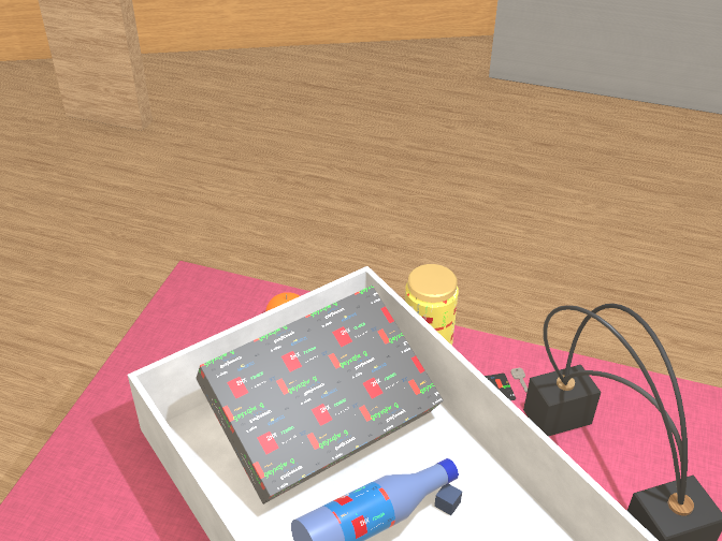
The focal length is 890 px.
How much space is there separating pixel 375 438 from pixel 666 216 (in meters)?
1.822

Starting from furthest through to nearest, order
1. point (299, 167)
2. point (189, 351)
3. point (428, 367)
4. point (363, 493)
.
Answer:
point (299, 167) > point (428, 367) > point (189, 351) > point (363, 493)

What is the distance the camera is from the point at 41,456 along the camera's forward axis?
1.238m

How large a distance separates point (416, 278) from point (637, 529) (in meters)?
0.458

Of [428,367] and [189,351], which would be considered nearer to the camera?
[189,351]

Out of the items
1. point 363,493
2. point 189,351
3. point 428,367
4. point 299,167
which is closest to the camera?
point 363,493

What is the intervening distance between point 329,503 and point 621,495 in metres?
0.407

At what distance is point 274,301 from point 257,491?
327 millimetres

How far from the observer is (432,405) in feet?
4.104

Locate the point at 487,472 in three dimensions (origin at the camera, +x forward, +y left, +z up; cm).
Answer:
(122.7, -17.3, -27.8)

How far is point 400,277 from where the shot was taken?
8.257ft

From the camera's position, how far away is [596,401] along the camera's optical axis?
126.0 centimetres

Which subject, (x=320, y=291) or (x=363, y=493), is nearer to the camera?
(x=363, y=493)

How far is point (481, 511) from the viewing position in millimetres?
1180

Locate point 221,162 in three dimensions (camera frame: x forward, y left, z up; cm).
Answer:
(293.6, 46.3, 36.0)

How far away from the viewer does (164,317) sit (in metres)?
1.451

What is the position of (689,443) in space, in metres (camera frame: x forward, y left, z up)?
(1.273, -0.463, -0.245)

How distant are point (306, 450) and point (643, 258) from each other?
66.60 inches

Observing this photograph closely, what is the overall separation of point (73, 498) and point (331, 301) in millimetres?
463

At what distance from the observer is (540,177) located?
288.4 cm

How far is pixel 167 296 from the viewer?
148.7 cm

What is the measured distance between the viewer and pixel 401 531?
3.790ft
